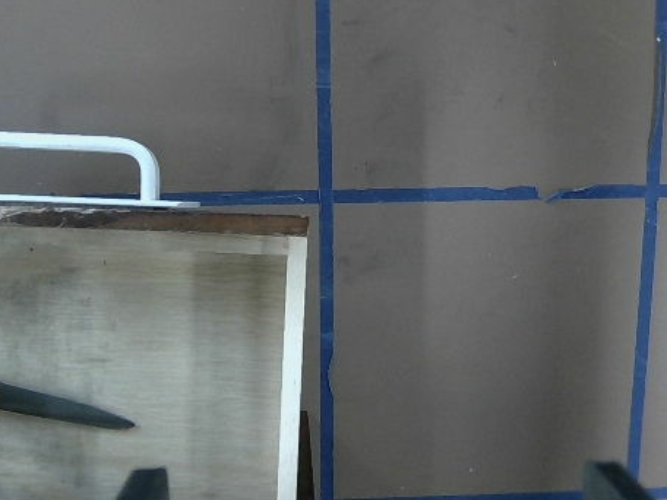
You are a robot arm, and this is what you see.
camera-nearest of pixel x=442, y=19 and pixel x=89, y=386 = pixel x=89, y=386
shallower of pixel x=133, y=260 and pixel x=309, y=2 = pixel x=133, y=260
pixel x=452, y=97 camera distance = 19 in
estimated depth of pixel x=650, y=442 = 21 in
pixel x=547, y=53 range from camera = 19 in
real distance pixel x=309, y=2 to pixel x=442, y=19 = 4 in
